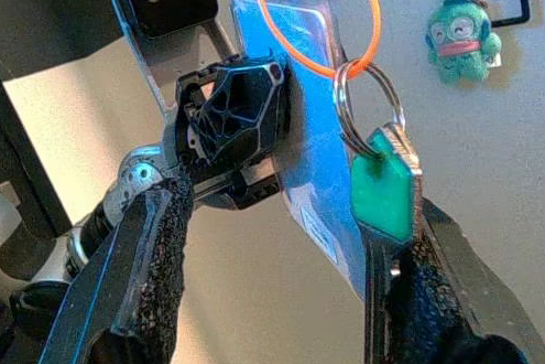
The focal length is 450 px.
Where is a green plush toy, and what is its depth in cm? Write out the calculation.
Position in the image: (456, 40)
Edge pixels: (441, 1), (480, 81)
Size in pixels = √((480 - 441)² + (81 - 1)²) = 89 px
Actual size ≈ 9.5 cm
Depth = focal length × actual size / size in pixels = 450 × 9.5 / 89 = 48.0 cm
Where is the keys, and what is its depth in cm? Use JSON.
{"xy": [383, 209], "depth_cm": 7.9}
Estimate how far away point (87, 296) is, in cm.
7.4
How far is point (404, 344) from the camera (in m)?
0.076
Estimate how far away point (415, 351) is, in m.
0.073
